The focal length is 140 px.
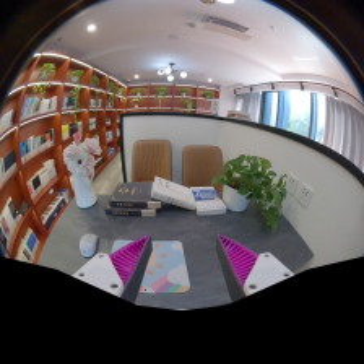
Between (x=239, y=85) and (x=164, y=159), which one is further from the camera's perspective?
(x=239, y=85)

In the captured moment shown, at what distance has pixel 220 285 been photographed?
0.330 metres

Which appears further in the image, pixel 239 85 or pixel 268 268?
pixel 239 85

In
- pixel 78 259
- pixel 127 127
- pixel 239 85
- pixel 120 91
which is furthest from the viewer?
pixel 120 91

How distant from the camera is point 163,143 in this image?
1.410 m

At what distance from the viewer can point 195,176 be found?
1262mm

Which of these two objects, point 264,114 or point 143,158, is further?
point 264,114

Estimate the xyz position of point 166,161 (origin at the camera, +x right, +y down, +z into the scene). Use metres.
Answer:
(-0.163, -0.204, 1.448)

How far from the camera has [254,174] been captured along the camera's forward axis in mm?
516

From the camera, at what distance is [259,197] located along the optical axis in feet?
1.834

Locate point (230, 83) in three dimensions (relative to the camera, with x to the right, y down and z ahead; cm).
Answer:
(139.6, -287.4, 326.1)

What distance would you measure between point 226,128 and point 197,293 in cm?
143.4

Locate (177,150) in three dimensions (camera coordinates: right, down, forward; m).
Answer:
(-0.050, -0.351, 1.573)

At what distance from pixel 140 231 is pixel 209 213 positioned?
312mm

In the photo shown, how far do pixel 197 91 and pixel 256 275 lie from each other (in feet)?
16.193

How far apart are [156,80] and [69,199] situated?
415.7cm

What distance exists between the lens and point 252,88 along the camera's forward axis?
9.179ft

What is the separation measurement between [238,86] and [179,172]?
12.228 ft

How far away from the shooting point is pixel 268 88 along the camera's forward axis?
223.2 centimetres

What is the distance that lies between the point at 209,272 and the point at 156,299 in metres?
0.185

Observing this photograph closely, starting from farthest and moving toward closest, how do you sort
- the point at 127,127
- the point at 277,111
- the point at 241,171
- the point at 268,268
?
the point at 277,111
the point at 127,127
the point at 241,171
the point at 268,268

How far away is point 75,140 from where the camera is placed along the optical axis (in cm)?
44.2

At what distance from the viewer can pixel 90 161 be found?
0.508 meters
